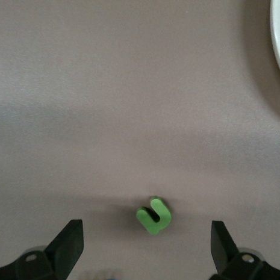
1. I need the width of the small green hooked letter at (153, 215).
roughly 2.5 centimetres
